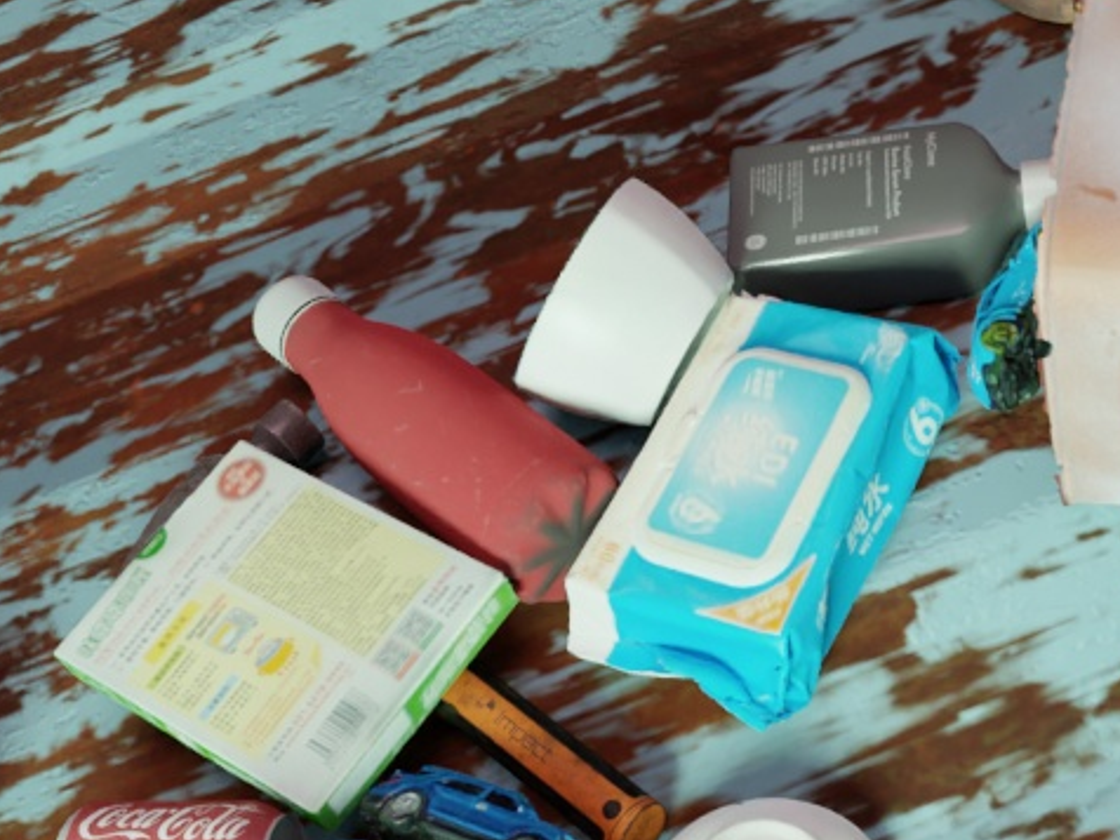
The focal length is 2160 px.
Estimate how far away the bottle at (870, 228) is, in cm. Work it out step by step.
Edge pixels: (726, 230), (1052, 188)
Actual span across the view ~ 16.0 cm
Apparent span = sqrt((1052 - 726)**2 + (230 - 188)**2) = 329 px
Distance = focal length * actual span / apparent span = 2160 * 16.0 / 329 = 105.0 cm
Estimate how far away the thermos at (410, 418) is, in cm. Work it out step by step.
Edge pixels: (260, 291), (581, 547)
Actual span across the view ~ 19.5 cm
Apparent span = sqrt((581 - 260)**2 + (547 - 291)**2) = 411 px
Distance = focal length * actual span / apparent span = 2160 * 19.5 / 411 = 102.5 cm
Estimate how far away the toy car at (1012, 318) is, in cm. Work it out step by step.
Edge pixels: (1032, 225), (1007, 411)
Actual span across the view ~ 8.7 cm
Apparent span = sqrt((1032 - 1007)**2 + (411 - 225)**2) = 188 px
Distance = focal length * actual span / apparent span = 2160 * 8.7 / 188 = 100.0 cm
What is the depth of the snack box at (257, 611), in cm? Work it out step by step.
Edge pixels: (149, 538), (429, 713)
Actual span across the view ~ 14.6 cm
Apparent span = sqrt((429 - 149)**2 + (713 - 538)**2) = 330 px
Distance = focal length * actual span / apparent span = 2160 * 14.6 / 330 = 95.6 cm
